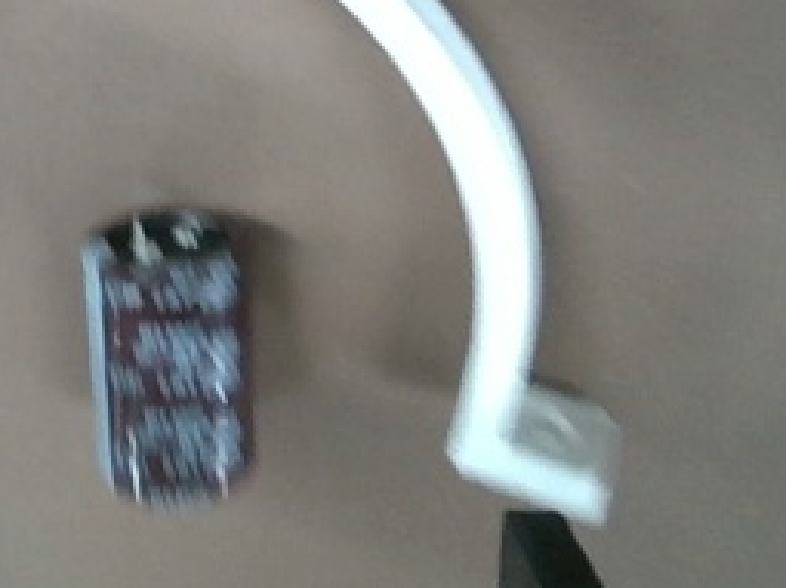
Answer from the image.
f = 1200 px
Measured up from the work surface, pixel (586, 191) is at 0 millimeters.
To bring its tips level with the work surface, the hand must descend 71 millimeters.
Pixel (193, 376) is 25 millimeters above the work surface.
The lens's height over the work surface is 203 millimeters.
